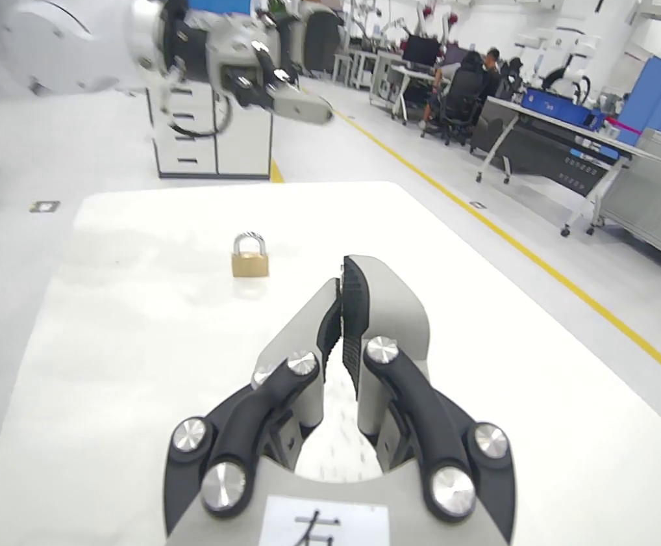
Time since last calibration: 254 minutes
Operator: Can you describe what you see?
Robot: My gripper is over a white surface with a small object on it, another robot arm is at the upper left, and people sit at desks in the lab-like room behind.
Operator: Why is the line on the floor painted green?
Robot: The line on the floor is yellow, not green.
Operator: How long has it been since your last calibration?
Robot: It has been 254 minutes since my last calibration.
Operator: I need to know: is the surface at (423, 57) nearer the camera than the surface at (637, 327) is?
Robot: no
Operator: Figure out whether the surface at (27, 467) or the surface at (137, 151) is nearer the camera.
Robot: the surface at (27, 467)
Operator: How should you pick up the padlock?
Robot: Grip its body firmly from the sides.
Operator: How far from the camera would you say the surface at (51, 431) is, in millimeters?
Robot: 226mm
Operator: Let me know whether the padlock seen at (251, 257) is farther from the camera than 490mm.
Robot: no
